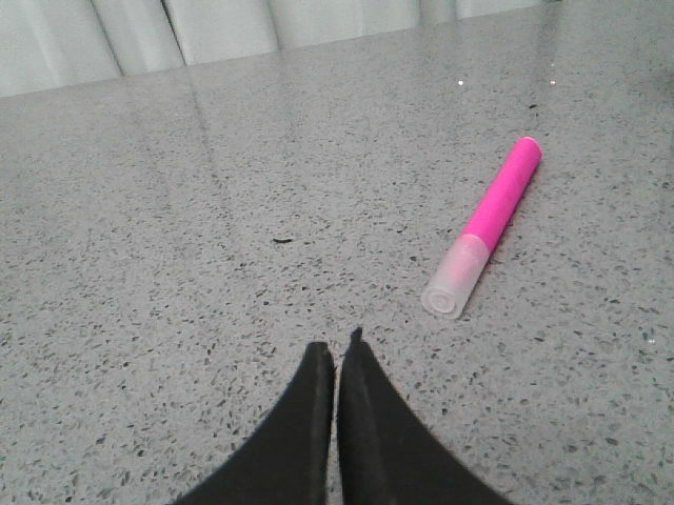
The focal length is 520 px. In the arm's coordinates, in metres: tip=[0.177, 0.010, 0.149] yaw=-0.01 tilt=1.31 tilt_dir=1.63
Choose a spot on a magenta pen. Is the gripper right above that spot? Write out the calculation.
Magenta pen: at (448, 291)
Going straight down, the gripper lands at: (372, 491)
Offset right in the picture ≈ 0.034 m
Offset up in the picture ≈ 0.075 m
Picture right, in the arm's axes = (cos(yaw), sin(yaw)) = (cos(-0.01), sin(-0.01)) = (1.000, -0.010)
Picture up, in the arm's axes = (-sin(yaw), cos(yaw)) = (0.010, 1.000)
Move = offset right × picture right + offset up × picture up = 0.034 × (1.000, -0.010) + 0.075 × (0.010, 1.000) = (0.035, 0.075) m
Target = tip + move = (0.177, 0.010) + (0.035, 0.075) = (0.212, 0.085) m
Length of the move = √(0.035² + 0.075²) = 0.083 m
Lined up (within 0.02 m)? 0.083 ≥ 0.02, so no
